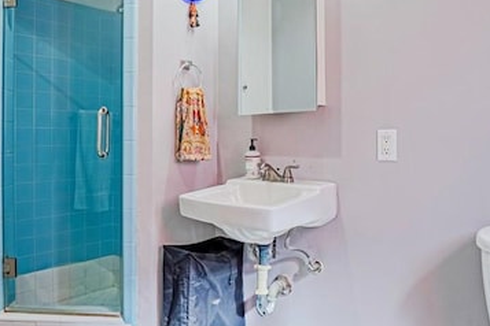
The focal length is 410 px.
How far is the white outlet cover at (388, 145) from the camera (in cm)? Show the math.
Endpoints: (387, 128), (387, 161)
Real size ≈ 12.4 cm
Size in the image = 161 - 128 = 33 px
Depth = focal length * real size / size in the image = 410 * 12.4 / 33 = 154.1 cm
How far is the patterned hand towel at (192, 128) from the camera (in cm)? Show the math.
Endpoints: (193, 87), (192, 162)
Real size ≈ 36.5 cm
Size in the image = sqrt((193 - 192)^2 + (162 - 87)^2) = 75 px
Depth = focal length * real size / size in the image = 410 * 36.5 / 75 = 199.5 cm
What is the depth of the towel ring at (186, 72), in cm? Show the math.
Endpoints: (187, 59), (187, 87)
Real size ≈ 14.1 cm
Size in the image = 87 - 59 = 28 px
Depth = focal length * real size / size in the image = 410 * 14.1 / 28 = 206.5 cm
